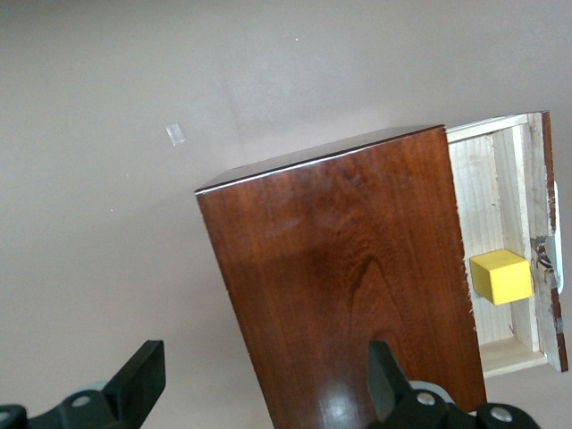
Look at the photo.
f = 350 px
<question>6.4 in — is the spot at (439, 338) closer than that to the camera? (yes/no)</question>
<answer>No</answer>
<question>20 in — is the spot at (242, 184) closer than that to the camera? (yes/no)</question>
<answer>Yes</answer>
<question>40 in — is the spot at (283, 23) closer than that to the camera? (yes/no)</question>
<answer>Yes</answer>
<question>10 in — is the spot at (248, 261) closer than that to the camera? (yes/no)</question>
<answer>No</answer>
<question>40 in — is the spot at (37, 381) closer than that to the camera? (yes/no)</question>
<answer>Yes</answer>
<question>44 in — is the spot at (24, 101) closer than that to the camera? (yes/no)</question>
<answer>Yes</answer>
